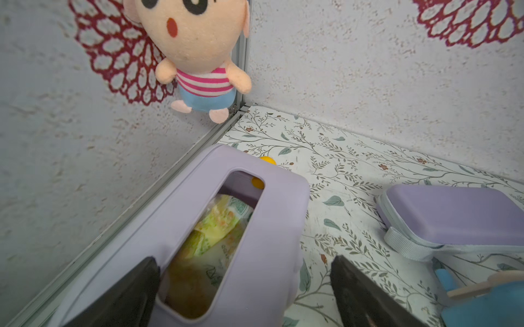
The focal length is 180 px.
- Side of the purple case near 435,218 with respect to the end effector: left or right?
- Right.
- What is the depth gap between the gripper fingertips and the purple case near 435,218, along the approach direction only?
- 3.5 inches.
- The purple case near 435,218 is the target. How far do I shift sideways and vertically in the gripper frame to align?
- 8.0 inches to the right, 2.1 inches down.
